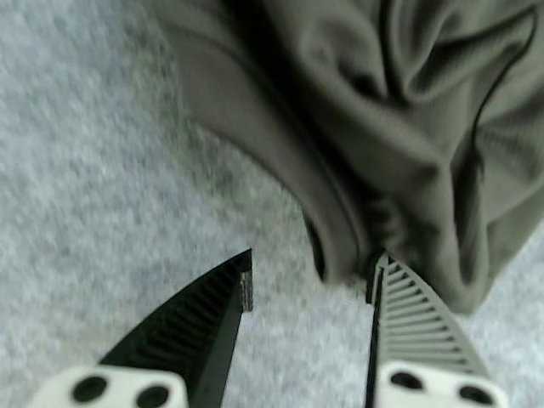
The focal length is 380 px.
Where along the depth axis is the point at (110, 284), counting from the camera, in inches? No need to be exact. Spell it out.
Six inches.
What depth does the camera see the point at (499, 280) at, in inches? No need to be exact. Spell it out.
Six inches.
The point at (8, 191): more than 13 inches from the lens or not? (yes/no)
No.
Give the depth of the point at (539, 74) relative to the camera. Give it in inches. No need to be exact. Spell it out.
Four inches.
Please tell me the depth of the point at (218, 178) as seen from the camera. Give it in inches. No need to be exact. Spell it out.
Five inches.
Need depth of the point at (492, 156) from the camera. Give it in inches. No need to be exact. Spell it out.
Five inches.
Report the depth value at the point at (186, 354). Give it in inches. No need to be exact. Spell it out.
Three inches.
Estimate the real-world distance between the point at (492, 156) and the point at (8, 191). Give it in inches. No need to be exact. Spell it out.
Six inches.
